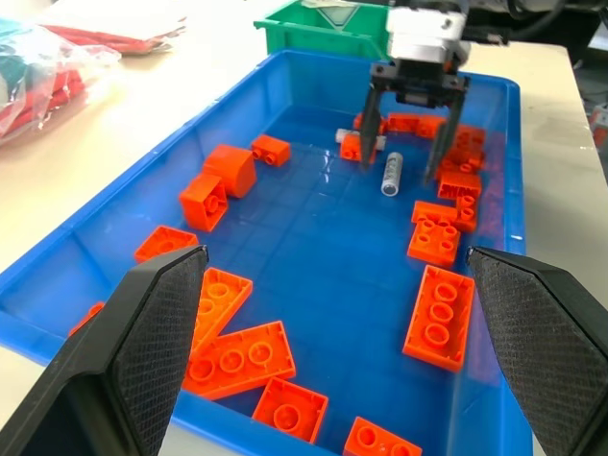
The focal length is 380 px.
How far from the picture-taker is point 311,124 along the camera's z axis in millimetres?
377

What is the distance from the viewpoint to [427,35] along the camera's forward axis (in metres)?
0.244

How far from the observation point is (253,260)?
0.824 ft

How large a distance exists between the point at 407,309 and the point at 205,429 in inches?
5.34

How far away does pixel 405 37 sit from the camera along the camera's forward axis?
25.1cm

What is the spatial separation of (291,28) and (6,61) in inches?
10.50

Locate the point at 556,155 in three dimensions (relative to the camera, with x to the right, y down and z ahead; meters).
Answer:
(0.240, -0.069, 0.355)

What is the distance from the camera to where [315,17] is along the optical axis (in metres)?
0.474

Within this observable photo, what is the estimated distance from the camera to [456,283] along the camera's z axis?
226 millimetres

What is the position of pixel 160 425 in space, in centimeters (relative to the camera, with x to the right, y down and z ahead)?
(-2.7, 3.7, 6.9)

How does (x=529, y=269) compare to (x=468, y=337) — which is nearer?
(x=529, y=269)

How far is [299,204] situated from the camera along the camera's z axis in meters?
0.292

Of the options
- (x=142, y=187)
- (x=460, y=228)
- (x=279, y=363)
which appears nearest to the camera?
(x=279, y=363)

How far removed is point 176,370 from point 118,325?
0.068 feet

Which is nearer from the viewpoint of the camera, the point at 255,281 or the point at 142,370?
the point at 142,370

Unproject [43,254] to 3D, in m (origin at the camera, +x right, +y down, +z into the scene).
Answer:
(-0.127, 0.013, 0.182)

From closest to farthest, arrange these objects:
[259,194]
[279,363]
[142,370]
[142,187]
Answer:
[142,370] → [279,363] → [142,187] → [259,194]

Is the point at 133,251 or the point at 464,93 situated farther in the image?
the point at 464,93

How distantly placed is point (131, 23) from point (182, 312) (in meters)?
0.573

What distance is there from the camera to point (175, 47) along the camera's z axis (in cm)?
55.1

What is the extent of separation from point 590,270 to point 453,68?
0.567 feet

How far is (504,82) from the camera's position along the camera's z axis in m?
0.328
